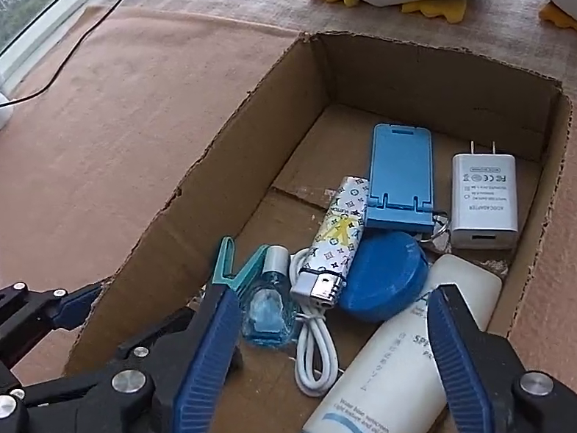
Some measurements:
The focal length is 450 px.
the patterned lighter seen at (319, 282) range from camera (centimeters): 21.7
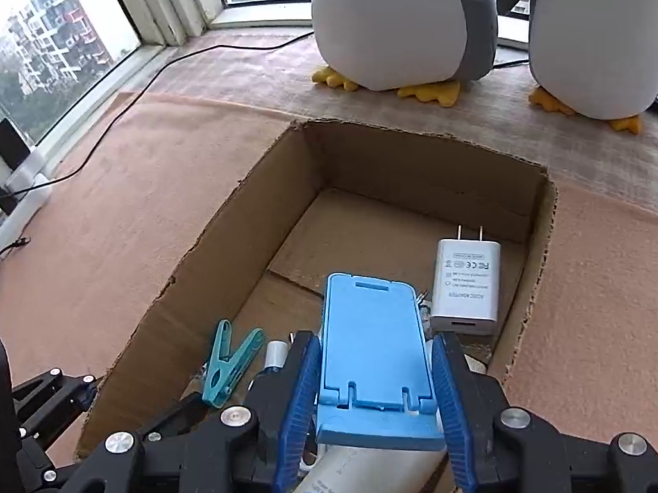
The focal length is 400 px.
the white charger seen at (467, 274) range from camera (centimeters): 20.3
